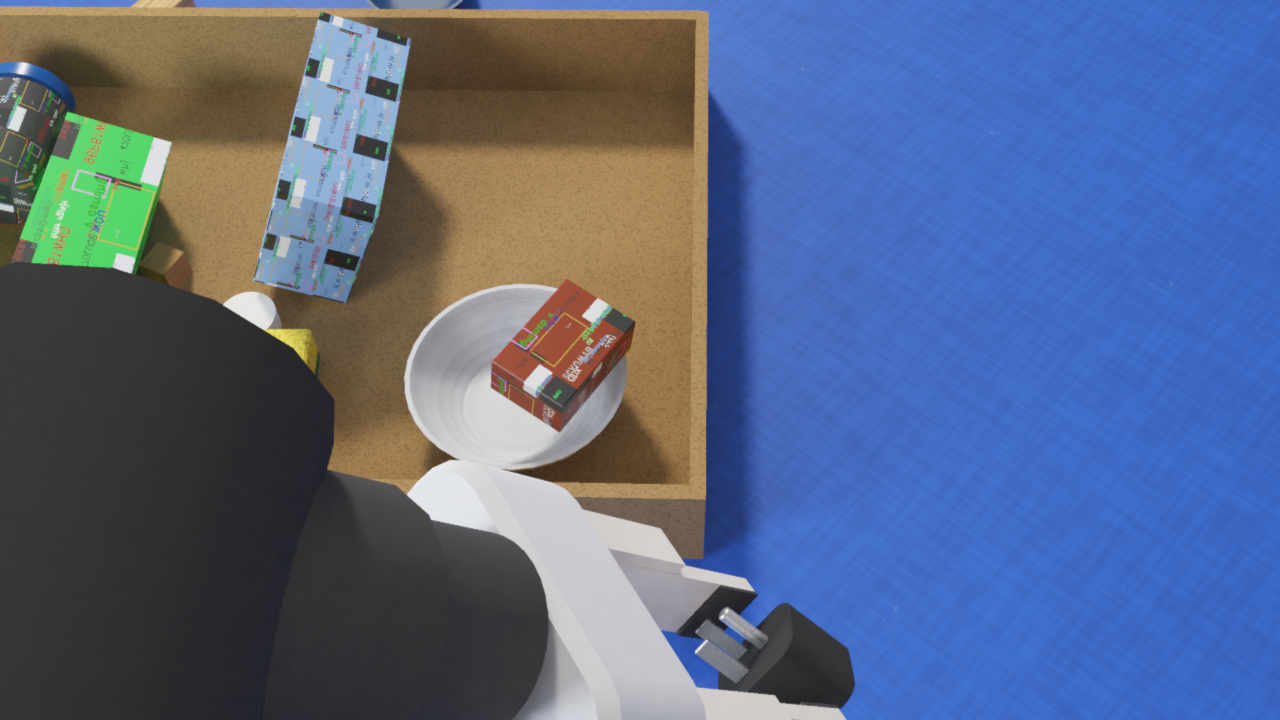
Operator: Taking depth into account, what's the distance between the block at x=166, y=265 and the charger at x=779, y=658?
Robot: 63.4 centimetres
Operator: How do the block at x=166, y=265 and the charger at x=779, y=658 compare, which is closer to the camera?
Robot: the charger
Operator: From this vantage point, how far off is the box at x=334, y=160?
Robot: 86.0 centimetres
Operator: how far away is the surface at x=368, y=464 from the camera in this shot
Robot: 85.3 centimetres
